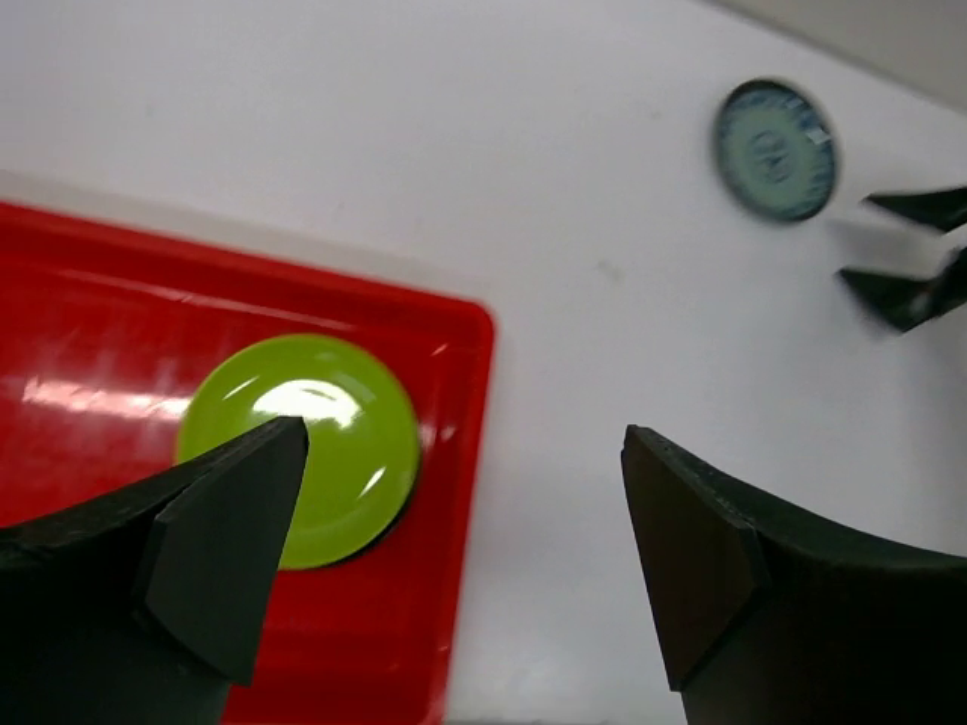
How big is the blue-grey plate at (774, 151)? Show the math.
Real size ≈ 14.9 cm
Edge pixels: (775, 80), (775, 221)
Apparent size = 221 - 80 = 141 px
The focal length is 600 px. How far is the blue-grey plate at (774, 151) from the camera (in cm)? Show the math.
Distance = focal length * real size / apparent size = 600 * 14.9 / 141 = 63.4 cm
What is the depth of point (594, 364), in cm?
52.1
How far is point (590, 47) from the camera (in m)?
0.557
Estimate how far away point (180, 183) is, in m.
0.438
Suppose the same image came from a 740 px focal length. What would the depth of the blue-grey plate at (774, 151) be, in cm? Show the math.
Distance = focal length * real size / apparent size = 740 * 14.9 / 141 = 78.2 cm
